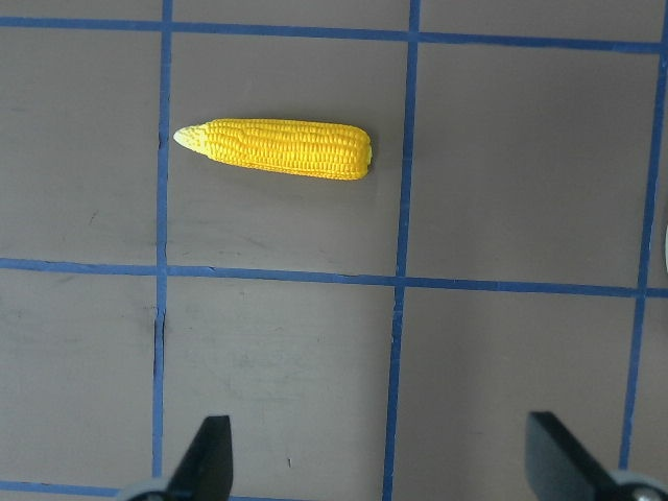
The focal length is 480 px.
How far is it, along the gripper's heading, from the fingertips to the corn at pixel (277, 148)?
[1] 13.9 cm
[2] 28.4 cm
2

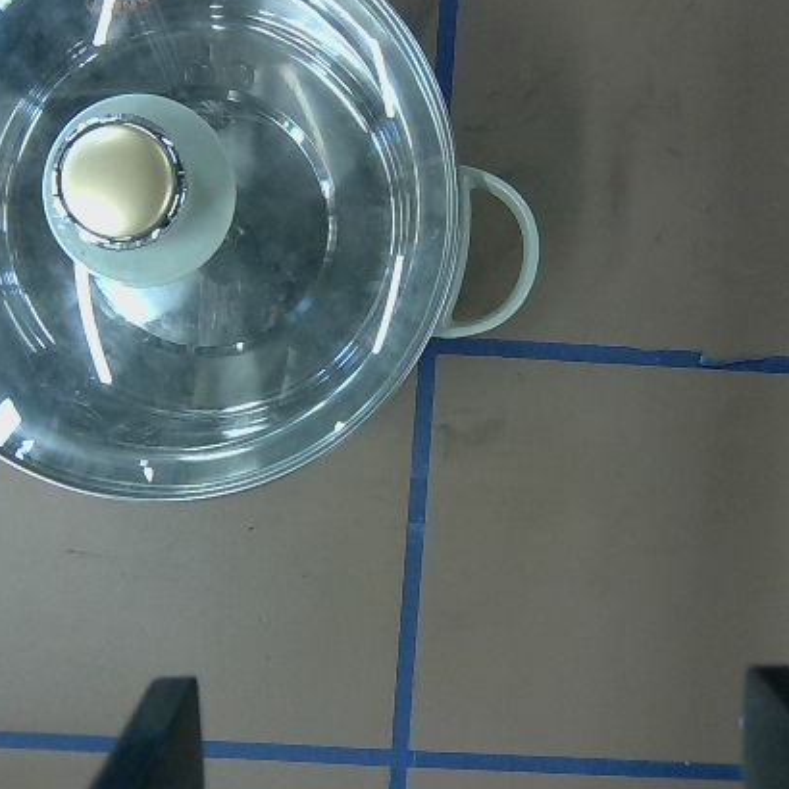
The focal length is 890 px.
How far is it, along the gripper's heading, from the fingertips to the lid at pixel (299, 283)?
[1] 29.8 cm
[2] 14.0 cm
1

